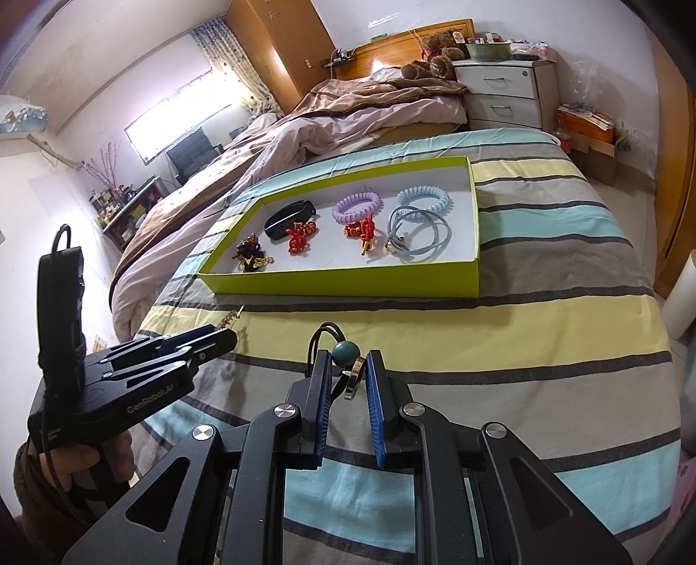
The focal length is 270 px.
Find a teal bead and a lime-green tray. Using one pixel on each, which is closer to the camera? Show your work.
Teal bead: at (346, 352), depth ≈ 11.6 cm
Lime-green tray: at (308, 275), depth ≈ 19.2 cm
Depths: 11.6 < 19.2
Closer: teal bead
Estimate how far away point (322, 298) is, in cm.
21.2
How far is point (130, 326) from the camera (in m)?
0.654
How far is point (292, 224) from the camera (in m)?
0.292
